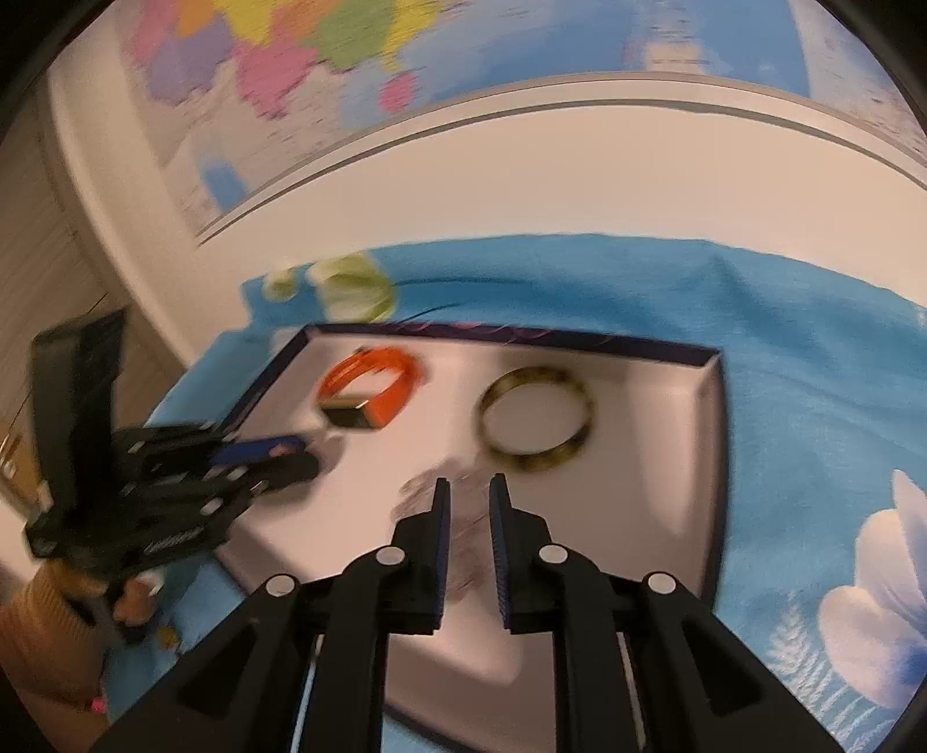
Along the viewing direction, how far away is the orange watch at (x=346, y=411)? 0.198 m
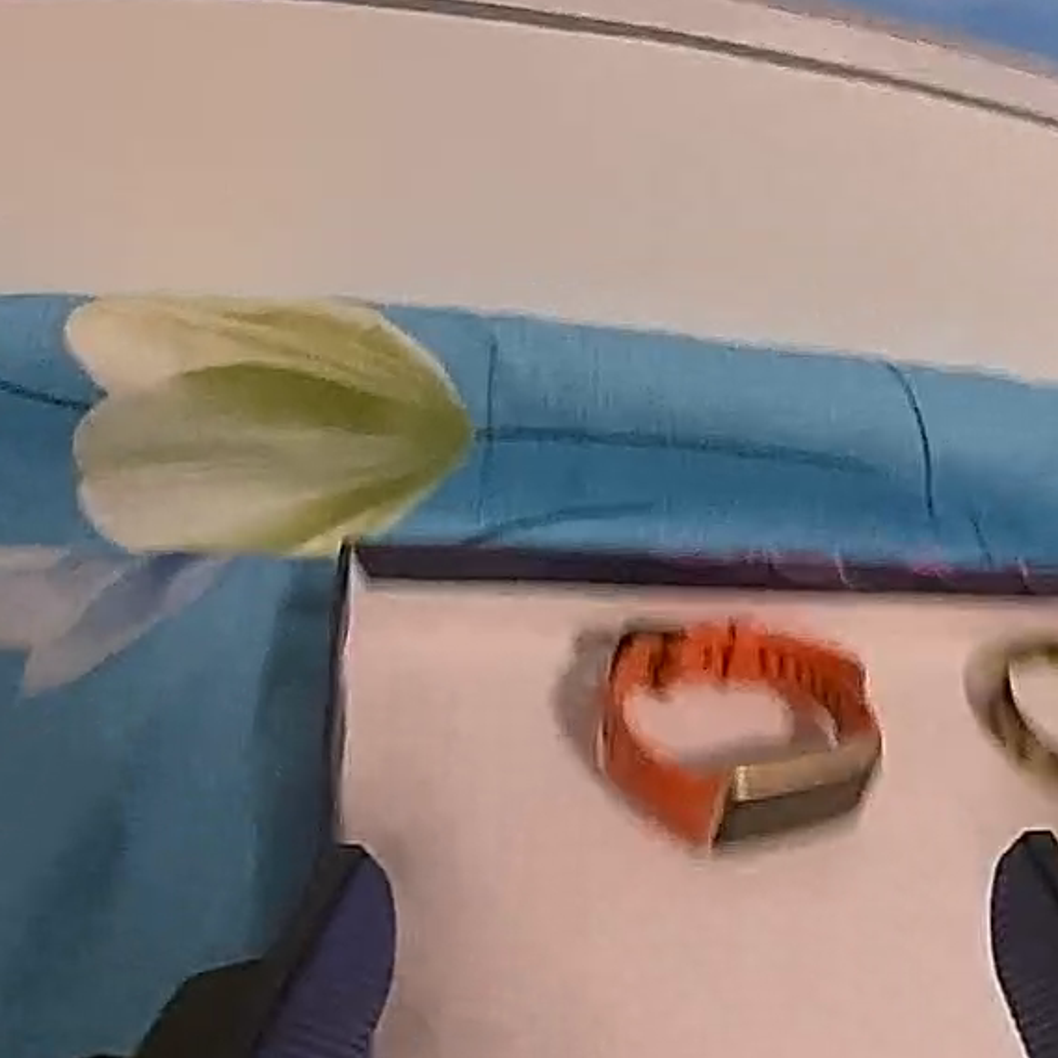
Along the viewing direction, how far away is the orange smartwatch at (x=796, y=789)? 0.243 m
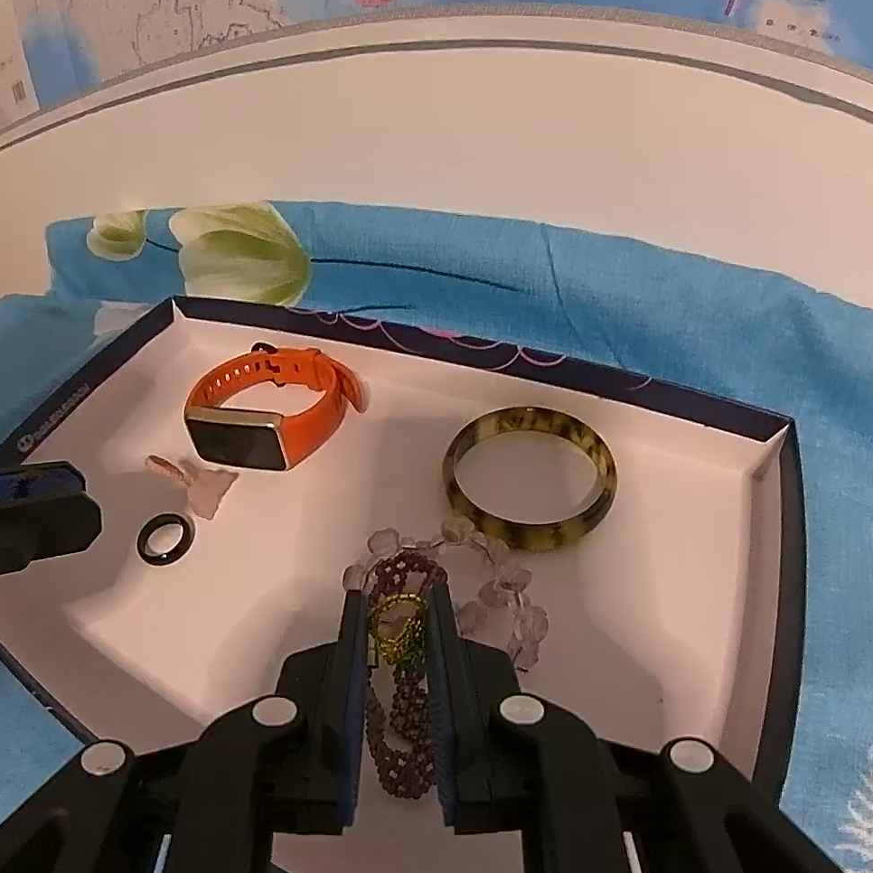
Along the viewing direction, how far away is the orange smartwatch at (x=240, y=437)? 0.201 m
